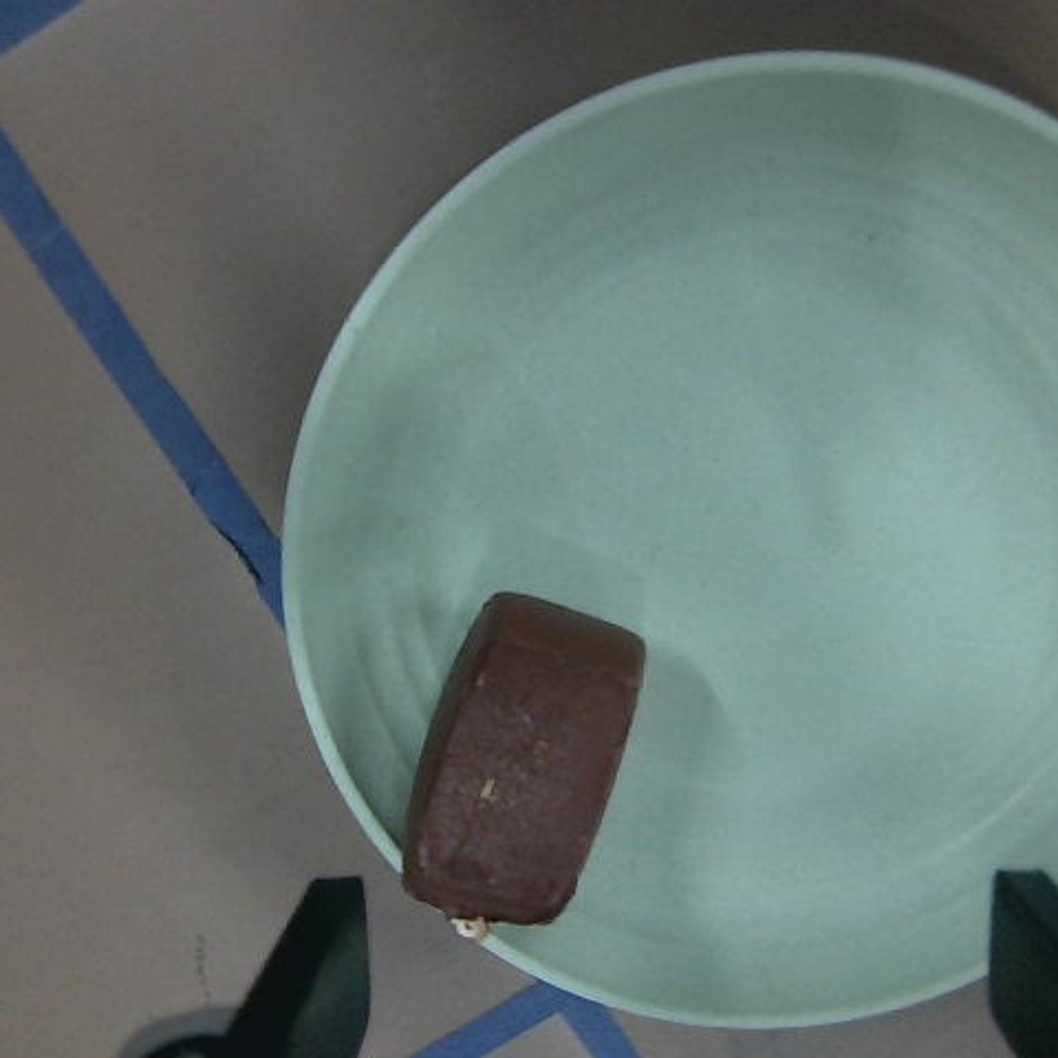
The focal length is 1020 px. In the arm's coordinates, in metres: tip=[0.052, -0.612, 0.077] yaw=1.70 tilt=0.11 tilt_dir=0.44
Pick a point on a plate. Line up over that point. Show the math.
Plate: at (810, 369)
Going straight down, the gripper lands at: (637, 725)
Gap right in the image ~ 0.036 m
Gap up in the image ~ 0.078 m
Image right, in the arm's axes = (cos(yaw), sin(yaw)) = (cos(1.70), sin(1.70)) = (-0.129, 0.992)
Image up, in the arm's axes = (-sin(yaw), cos(yaw)) = (-0.992, -0.129)
Move = gap right * image right + gap up * image up = 0.036 * (-0.129, 0.992) + 0.078 * (-0.992, -0.129) = (-0.082, 0.026) m
Target = tip + move = (0.052, -0.612) + (-0.082, 0.026) = (-0.030, -0.586) m
Length of the move = sqrt((-0.082)**2 + 0.026**2) = 0.086 m
Lined up to begin with (within 0.02 m)? 0.086 >= 0.02, so no
